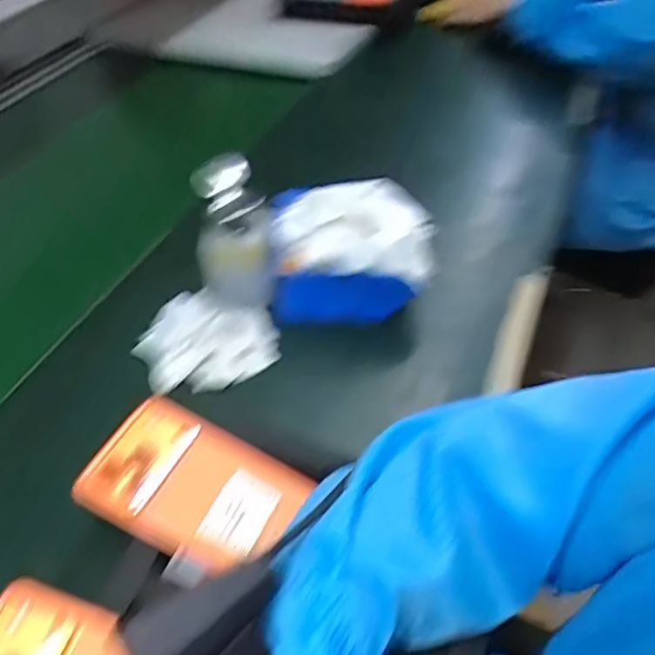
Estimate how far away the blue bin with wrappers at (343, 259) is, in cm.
56.5
